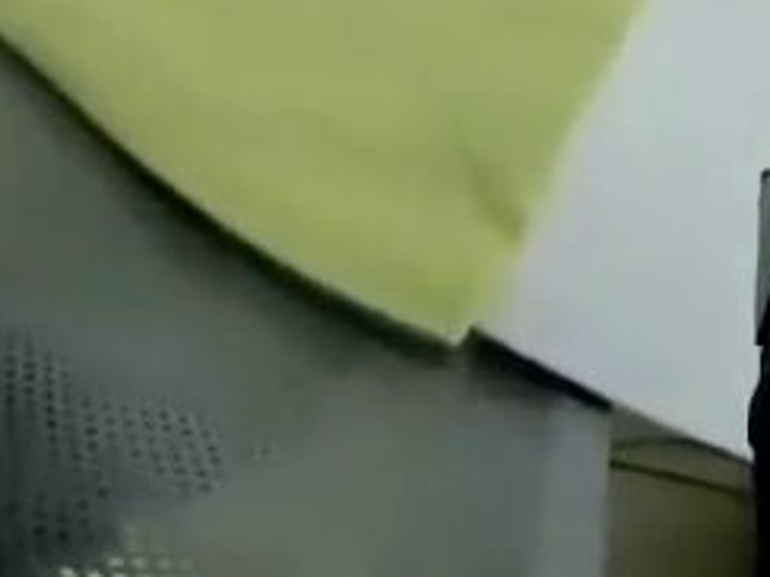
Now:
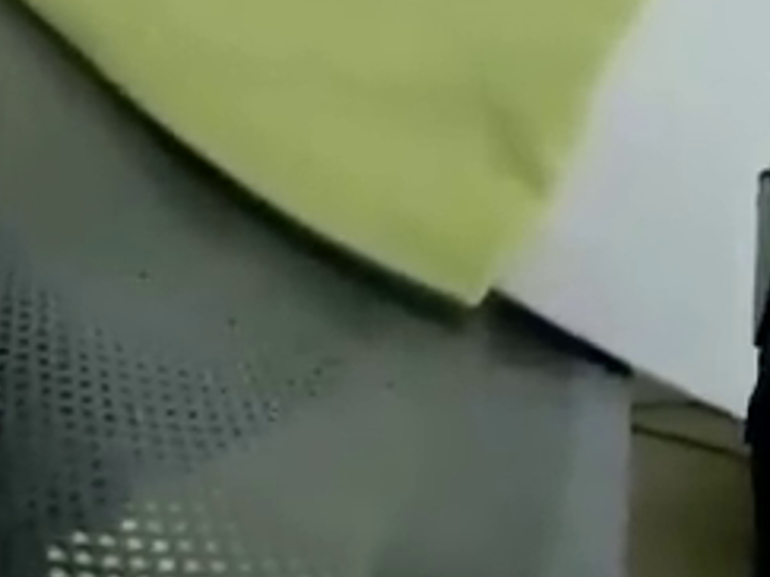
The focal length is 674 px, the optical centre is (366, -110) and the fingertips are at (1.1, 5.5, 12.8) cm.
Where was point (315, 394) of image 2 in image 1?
[302, 428]
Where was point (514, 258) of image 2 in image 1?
[493, 299]
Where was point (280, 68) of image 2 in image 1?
[266, 118]
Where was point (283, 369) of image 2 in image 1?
[271, 404]
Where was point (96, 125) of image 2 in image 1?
[88, 170]
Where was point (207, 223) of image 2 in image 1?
[195, 265]
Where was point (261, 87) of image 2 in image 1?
[248, 136]
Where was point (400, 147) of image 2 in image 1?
[382, 194]
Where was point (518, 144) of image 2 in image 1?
[492, 190]
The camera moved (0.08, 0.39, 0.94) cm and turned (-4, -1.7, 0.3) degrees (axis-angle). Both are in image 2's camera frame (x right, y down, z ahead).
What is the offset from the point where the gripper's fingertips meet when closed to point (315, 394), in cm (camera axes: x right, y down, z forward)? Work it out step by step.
Same point in image 1: (302, 428)
Lens distortion: too large to triangulate
Estimated depth: about 14.0 cm
Right of the camera: about -1.3 cm
Down from the camera: about 13.2 cm
From the fingertips = (right, down, depth) - fingertips = (-1.3, 13.2, 14.0) - (1.1, 5.5, 12.8) = (-2.4, 7.7, 1.2) cm
Between the fingers? no
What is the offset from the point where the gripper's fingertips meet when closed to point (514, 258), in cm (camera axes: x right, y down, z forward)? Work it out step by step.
Same point in image 1: (493, 299)
Lens distortion: too large to triangulate
Estimated depth: about 15.3 cm
Right of the camera: about 3.9 cm
Down from the camera: about 9.6 cm
From the fingertips = (right, down, depth) - fingertips = (3.9, 9.6, 15.3) - (1.1, 5.5, 12.8) = (2.8, 4.1, 2.5) cm
Between the fingers? no
